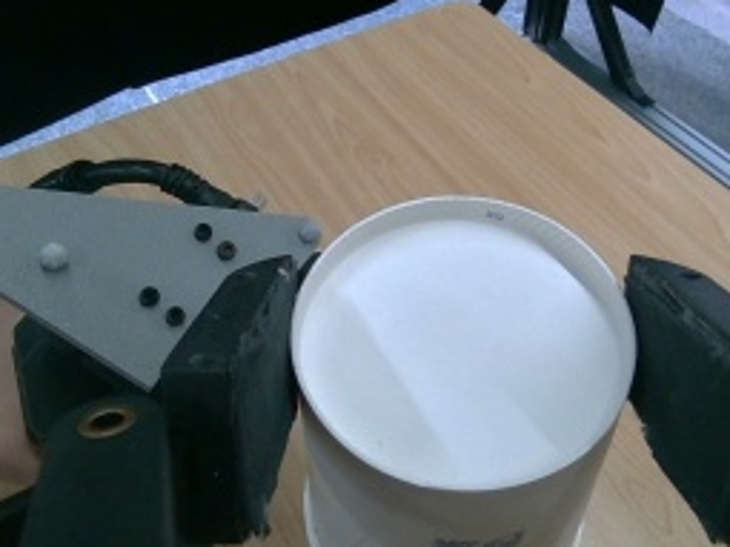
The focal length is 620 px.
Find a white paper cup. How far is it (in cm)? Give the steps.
Position in the image: (462, 327)
Opposite edges: (307, 403), (622, 403)
Span in the image = 622 − 307 = 315 px
Real span ≈ 4.2 cm
Distance = focal length × real span ÷ span in the image = 620 × 4.2 ÷ 315 = 8.3 cm
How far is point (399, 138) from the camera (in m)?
0.493
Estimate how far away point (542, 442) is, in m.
0.080
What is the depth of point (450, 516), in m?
0.079
